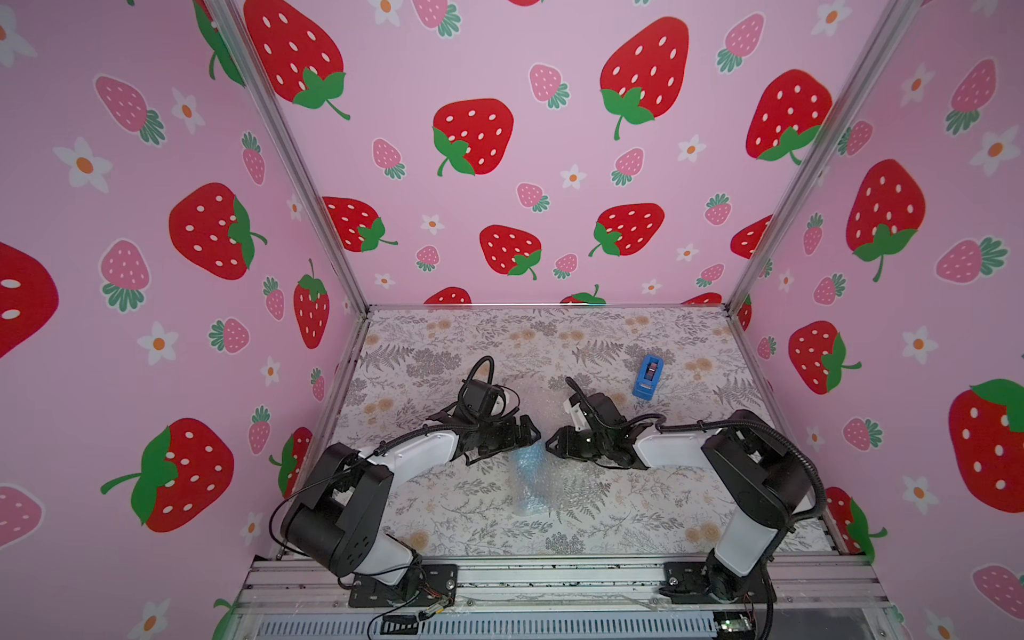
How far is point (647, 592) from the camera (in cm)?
75.0
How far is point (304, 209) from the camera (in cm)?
96.3
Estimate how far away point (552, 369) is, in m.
1.088
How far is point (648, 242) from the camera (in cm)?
110.4
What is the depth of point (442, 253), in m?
1.121
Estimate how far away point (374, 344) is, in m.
1.148
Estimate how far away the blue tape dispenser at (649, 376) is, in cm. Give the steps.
Endpoints: (641, 398), (657, 355)
Physical size ~ 12.8 cm
Size in the image = sqrt((657 - 641)**2 + (398 - 355)**2) = 46 px
Focal length ~ 390 px
Distance from the camera = focal length * physical size / size in the image = 390 * 12.8 / 46 = 108.5 cm
